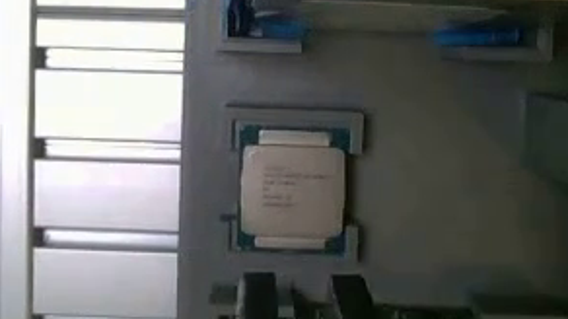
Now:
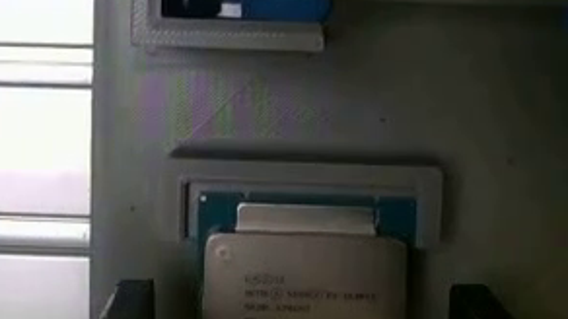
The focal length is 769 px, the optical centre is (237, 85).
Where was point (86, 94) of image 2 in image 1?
[179, 76]
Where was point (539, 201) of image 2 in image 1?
[415, 131]
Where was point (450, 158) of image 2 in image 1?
[368, 108]
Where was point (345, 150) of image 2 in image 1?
[314, 105]
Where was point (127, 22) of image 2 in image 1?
[205, 39]
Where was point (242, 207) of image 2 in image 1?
[262, 132]
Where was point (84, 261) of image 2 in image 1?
[176, 166]
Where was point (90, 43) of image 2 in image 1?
[181, 49]
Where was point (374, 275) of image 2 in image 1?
[328, 165]
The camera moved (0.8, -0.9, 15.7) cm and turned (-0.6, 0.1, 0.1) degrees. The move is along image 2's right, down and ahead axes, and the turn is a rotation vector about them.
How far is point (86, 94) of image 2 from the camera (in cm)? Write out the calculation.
Match in image 1: (179, 76)
Lens distortion: small
Without the rotation = (179, 76) rotated by (0.6, -0.1, -0.1) degrees = (178, 68)
Parallax in x = 178 - 86 = 92 px
Pixels from centre = 178 - 237 = -59 px
Depth = (focal length * move right - pixels from centre * move ahead) / parallax = (769 * 0.8 - (-59) * 15.7) / 92 = (615.2 - (-926.3)) / 92 = 1541.5 / 92 = 16.8 cm
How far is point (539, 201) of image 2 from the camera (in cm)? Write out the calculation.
Match in image 1: (415, 131)
Lens distortion: small
Without the rotation = (415, 131) rotated by (0.6, -0.1, -0.1) degrees = (414, 123)
Parallax in x = 414 - 539 = -125 px
Pixels from centre = 414 - 237 = 177 px
Depth = (focal length * move right - pixels from centre * move ahead) / parallax = (769 * 0.8 - 177 * 15.7) / (-125) = (615.2 - 2778.9) / (-125) = -2163.7 / (-125) = 17.3 cm
